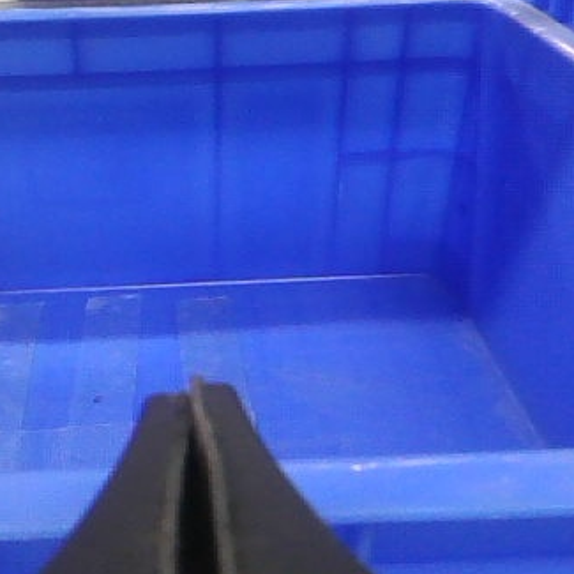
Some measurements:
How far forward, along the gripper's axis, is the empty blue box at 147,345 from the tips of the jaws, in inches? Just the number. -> 10.8
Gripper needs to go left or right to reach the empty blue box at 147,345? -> left
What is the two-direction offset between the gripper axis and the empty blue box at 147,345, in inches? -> 0.6 left and 5.3 down
